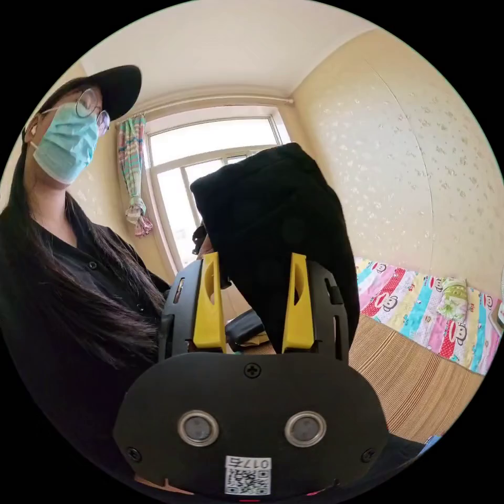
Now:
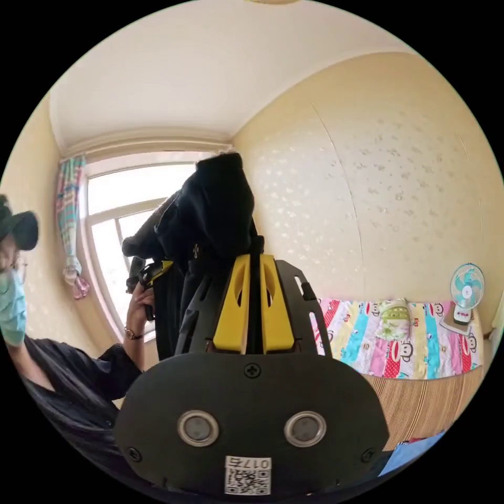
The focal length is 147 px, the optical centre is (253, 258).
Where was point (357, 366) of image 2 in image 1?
[418, 337]
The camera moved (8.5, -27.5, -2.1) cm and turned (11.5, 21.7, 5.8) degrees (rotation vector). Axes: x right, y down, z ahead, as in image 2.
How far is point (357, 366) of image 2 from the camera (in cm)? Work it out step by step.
In image 1: (418, 337)
Lens distortion: too large to triangulate
Depth by eye ≈ 81.2 cm
